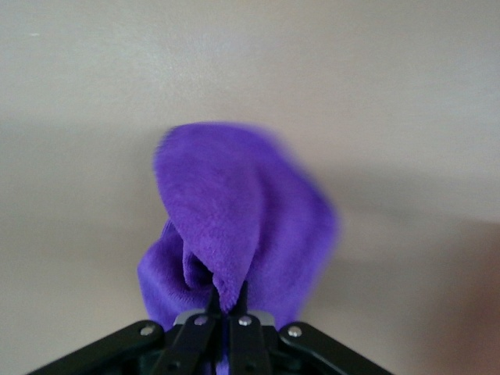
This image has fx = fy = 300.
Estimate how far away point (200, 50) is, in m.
0.213
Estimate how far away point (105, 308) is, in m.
0.265
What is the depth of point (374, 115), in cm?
21.7
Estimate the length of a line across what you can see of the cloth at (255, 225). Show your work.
Real size ≈ 13.3 cm
Endpoints: (165, 225), (337, 225)
Size in the image = 337 - 165 = 172 px
